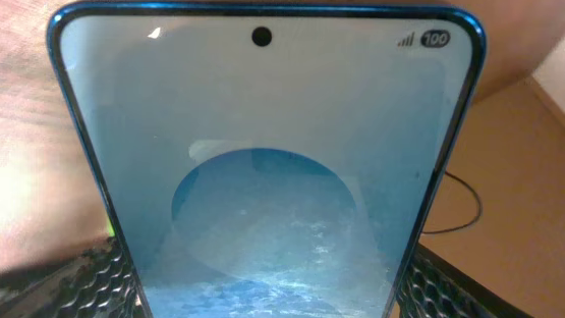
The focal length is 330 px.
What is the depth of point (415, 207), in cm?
7.3
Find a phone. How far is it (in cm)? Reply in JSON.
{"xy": [268, 108], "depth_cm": 6.1}
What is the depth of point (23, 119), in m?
0.167
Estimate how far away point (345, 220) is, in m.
0.076
